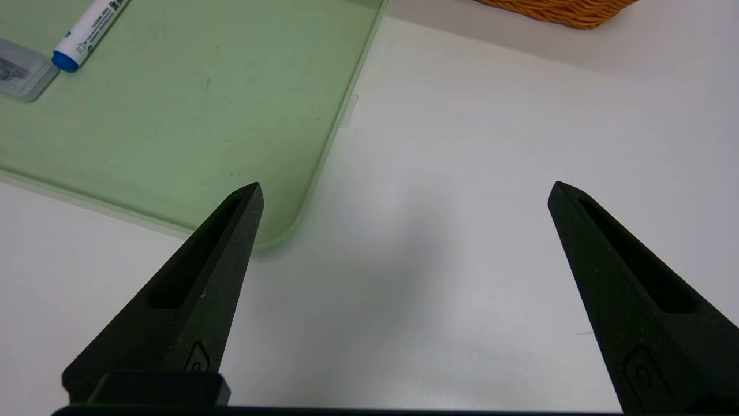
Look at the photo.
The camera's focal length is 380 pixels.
Of the spot at 44,398 and the spot at 588,86, the more distant from the viewpoint is the spot at 588,86.
In camera coordinates, the marker @ 86,32 has a depth of 276 mm.
In the real scene, the marker @ 86,32 and the spot at 588,86 are separated by 387 mm, point to point.
From the viewpoint of this photo, the spot at 531,25 is 315 mm away.
From the viewpoint of this photo, the spot at 331,387 is 216 mm away.
From the lens, the spot at 434,64 is about 297 mm away.
